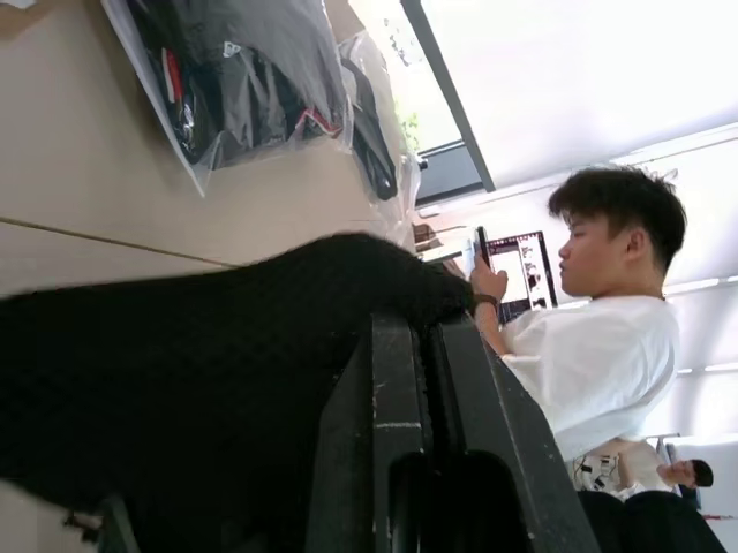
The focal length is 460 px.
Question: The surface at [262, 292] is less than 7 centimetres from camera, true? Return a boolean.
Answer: False

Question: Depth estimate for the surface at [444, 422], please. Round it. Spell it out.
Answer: Six centimetres

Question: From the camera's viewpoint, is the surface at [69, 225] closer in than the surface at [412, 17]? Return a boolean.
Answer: True

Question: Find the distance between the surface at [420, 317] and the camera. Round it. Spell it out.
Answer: Nine centimetres

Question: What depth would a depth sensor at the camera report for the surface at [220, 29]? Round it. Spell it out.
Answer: Twenty-one centimetres

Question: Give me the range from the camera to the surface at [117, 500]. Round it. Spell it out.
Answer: Twelve centimetres

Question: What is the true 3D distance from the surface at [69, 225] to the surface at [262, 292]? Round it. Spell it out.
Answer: Twelve centimetres

